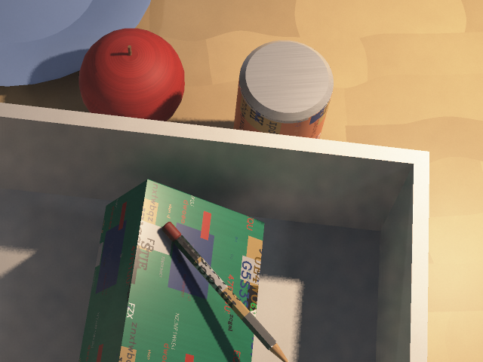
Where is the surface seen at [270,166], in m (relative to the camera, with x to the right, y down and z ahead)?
(0.020, -0.010, 0.660)

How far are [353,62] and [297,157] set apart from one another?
197mm

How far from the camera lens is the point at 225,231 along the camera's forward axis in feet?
2.162

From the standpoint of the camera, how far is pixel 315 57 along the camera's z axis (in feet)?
2.183

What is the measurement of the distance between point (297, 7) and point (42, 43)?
22.2cm

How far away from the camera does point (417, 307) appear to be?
1.942ft

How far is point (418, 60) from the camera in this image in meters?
0.816

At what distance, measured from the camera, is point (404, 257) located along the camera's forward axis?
0.630 metres

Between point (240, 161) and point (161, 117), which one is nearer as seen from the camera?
point (240, 161)

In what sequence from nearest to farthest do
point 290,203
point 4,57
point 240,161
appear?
point 240,161
point 290,203
point 4,57

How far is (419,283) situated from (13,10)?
1.400 feet

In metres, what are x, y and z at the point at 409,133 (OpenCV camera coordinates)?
(0.139, -0.039, 0.784)

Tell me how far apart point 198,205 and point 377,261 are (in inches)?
6.36

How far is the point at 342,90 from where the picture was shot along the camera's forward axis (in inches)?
31.43

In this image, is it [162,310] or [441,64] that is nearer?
[162,310]

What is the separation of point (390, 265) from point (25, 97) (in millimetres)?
326

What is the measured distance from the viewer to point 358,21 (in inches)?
32.69

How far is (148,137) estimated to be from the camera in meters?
0.639

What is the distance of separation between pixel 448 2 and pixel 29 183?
0.400 metres

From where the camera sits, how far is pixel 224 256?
0.652 metres

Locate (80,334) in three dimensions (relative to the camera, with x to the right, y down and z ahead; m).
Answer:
(-0.117, 0.112, 0.691)

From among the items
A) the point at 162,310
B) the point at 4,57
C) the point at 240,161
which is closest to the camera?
the point at 162,310

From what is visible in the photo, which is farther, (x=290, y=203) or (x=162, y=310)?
(x=290, y=203)
